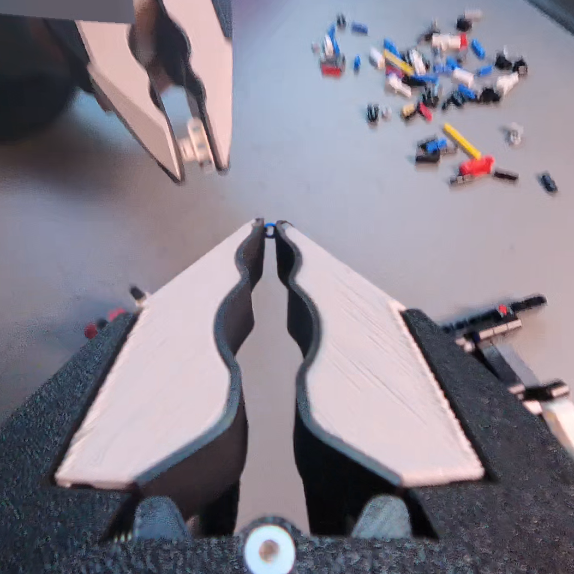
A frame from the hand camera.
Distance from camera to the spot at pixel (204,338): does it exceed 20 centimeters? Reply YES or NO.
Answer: NO
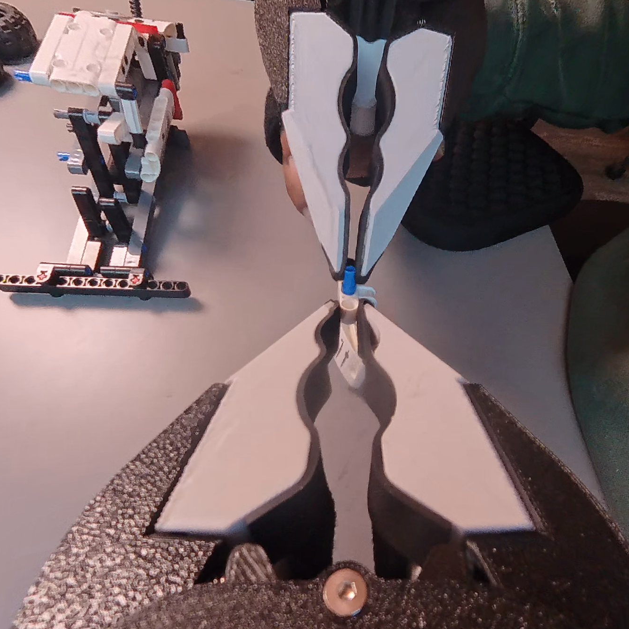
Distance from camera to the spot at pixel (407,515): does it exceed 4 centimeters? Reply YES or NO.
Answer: YES
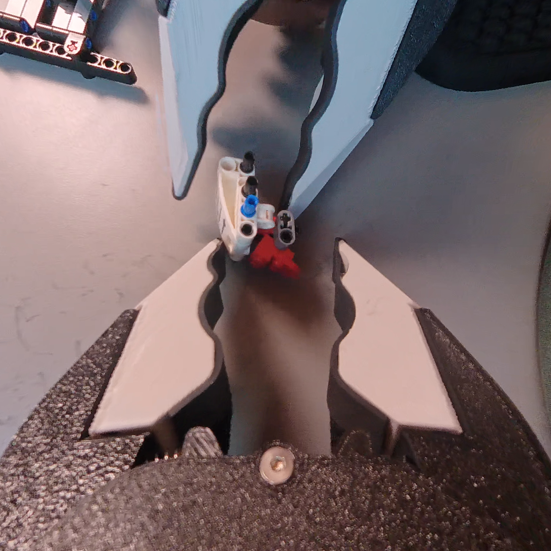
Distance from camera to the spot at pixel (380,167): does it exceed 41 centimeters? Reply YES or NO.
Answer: NO
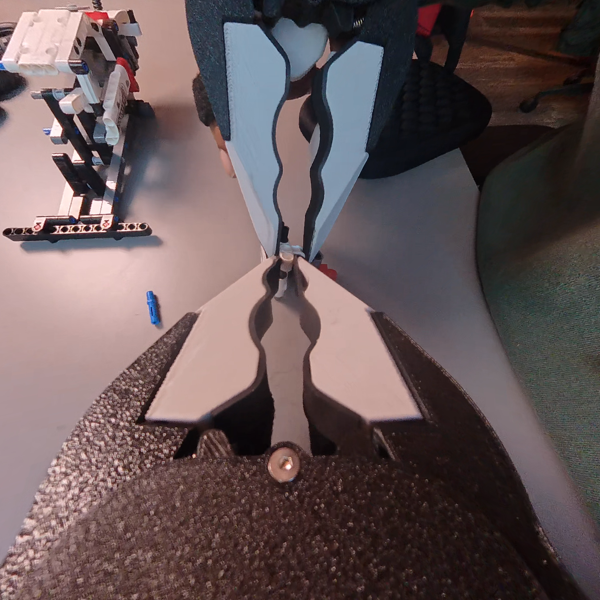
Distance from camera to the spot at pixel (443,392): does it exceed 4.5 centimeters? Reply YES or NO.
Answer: YES
